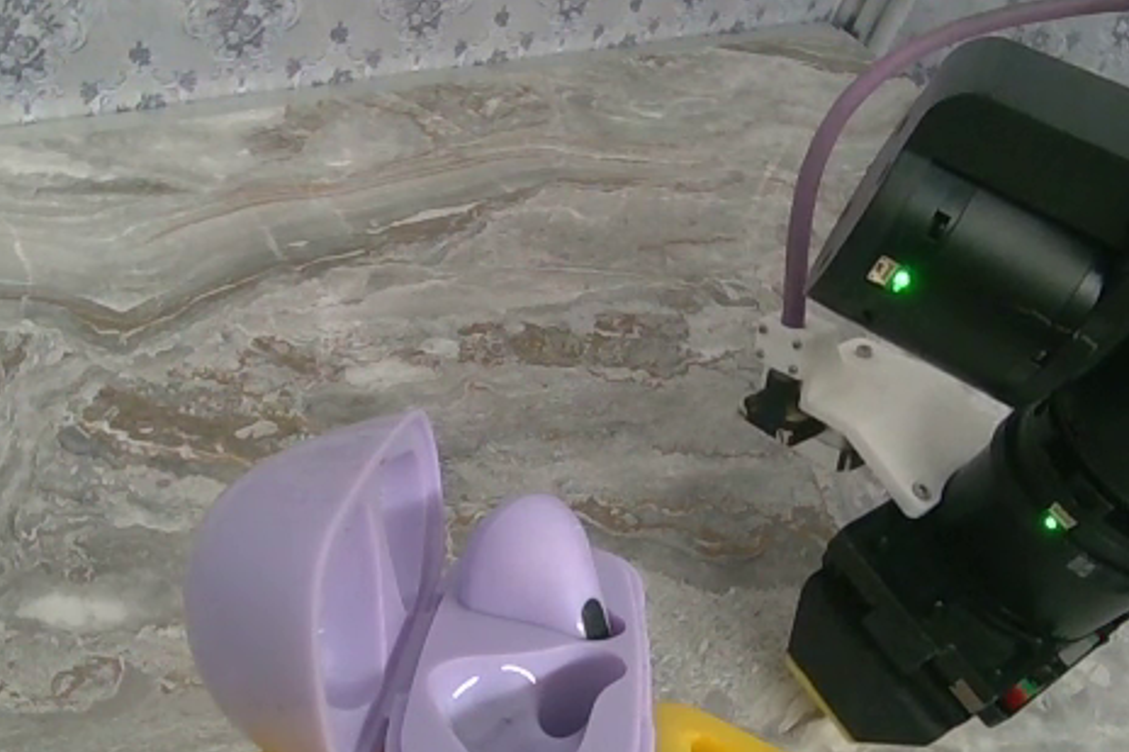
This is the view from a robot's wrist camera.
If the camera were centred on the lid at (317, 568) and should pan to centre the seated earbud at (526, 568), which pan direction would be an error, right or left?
left
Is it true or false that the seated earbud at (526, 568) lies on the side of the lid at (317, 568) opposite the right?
false
